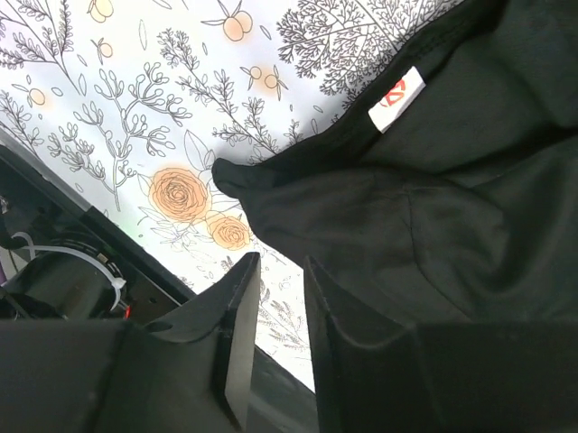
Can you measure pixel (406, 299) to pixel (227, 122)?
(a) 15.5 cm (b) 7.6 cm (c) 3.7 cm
(a)
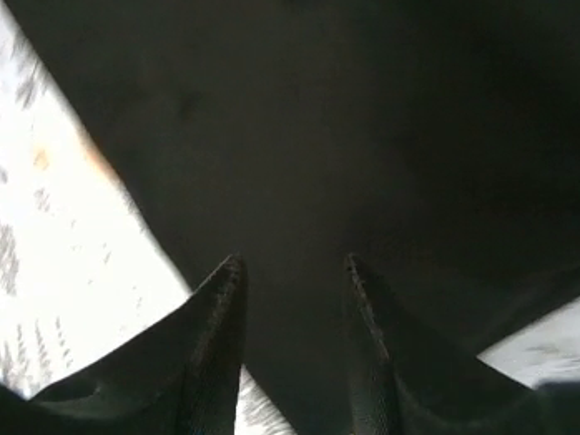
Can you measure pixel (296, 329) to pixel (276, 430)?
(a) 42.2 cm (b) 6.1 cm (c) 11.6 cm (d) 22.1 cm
(b)
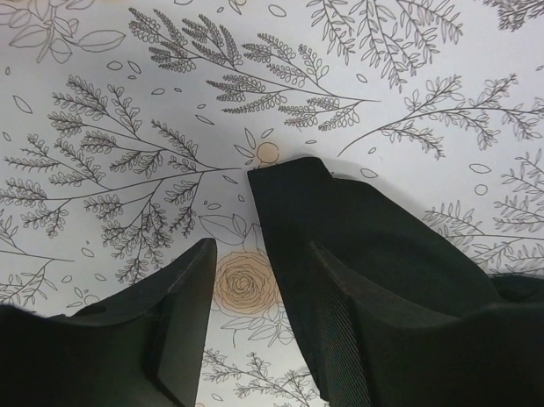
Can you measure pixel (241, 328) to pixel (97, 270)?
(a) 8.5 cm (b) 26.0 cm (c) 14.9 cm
(a)
